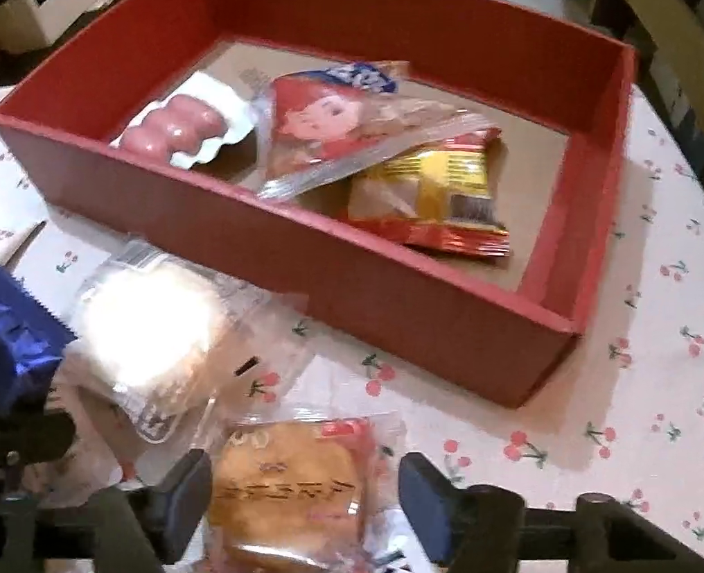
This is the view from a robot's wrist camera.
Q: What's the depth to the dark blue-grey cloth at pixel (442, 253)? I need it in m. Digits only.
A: No dark blue-grey cloth visible.
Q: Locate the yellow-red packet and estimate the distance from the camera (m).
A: (429, 194), 0.225 meters
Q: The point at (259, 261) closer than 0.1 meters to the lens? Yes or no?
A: No.
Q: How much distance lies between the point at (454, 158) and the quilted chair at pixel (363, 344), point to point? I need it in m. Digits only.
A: Not in frame.
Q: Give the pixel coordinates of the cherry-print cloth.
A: (679, 415)
